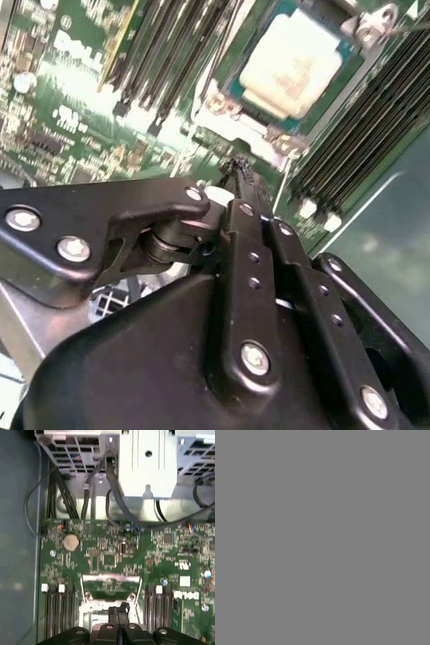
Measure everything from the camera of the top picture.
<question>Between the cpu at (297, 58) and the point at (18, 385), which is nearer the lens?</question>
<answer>the cpu at (297, 58)</answer>
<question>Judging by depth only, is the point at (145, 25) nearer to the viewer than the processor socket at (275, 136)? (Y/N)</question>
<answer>Y</answer>
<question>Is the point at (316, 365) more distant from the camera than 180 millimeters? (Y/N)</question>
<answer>N</answer>
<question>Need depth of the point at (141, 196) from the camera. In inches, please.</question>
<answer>approximately 4.1 inches</answer>
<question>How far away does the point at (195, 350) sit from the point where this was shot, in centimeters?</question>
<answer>approximately 7.0 centimeters</answer>
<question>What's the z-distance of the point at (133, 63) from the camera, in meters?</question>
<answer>approximately 0.186 meters</answer>
